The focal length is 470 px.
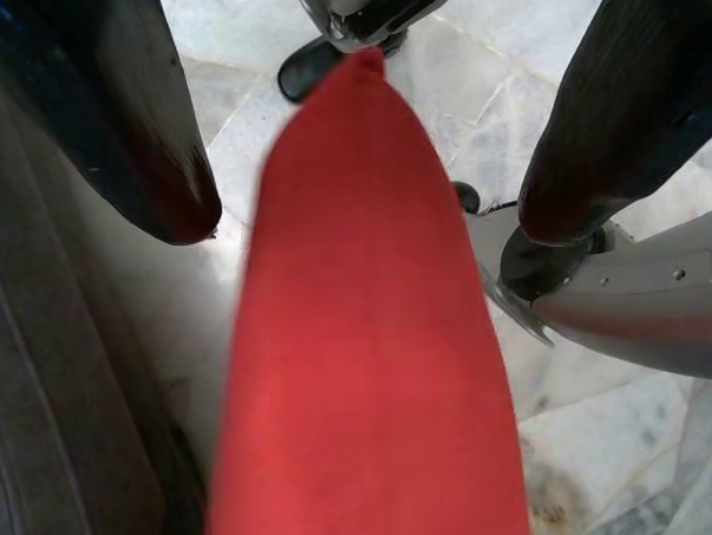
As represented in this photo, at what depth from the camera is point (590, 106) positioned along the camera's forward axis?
0.07m

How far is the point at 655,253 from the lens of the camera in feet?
0.86

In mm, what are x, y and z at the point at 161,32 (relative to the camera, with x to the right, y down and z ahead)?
(-30, -36, 71)

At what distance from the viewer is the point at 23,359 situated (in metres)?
0.31

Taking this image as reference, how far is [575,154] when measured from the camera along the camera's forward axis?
0.08 metres

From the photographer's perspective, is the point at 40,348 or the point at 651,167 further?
the point at 40,348

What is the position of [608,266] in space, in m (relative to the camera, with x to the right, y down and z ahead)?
(0.163, -0.001, 0.295)

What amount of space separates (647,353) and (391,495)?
0.23 meters

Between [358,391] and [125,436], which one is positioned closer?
[358,391]

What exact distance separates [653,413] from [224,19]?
3.095 ft

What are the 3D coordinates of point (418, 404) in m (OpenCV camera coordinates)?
(0.012, 0.025, 0.087)

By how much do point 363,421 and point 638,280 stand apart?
0.794ft

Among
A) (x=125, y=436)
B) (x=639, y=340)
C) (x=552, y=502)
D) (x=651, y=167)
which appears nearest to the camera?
(x=651, y=167)

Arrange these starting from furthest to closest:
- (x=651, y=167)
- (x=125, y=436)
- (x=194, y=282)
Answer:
(x=194, y=282) > (x=125, y=436) > (x=651, y=167)

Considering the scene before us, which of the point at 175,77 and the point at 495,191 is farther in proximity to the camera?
the point at 495,191

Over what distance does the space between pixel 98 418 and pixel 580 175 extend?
1.300 ft

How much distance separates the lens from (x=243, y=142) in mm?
625

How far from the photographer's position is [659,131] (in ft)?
0.20

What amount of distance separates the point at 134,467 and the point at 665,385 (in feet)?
2.81

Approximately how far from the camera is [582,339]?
305 millimetres

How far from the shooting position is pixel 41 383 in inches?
12.52

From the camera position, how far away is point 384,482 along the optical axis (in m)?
0.08

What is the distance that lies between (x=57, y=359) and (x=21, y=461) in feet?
0.24
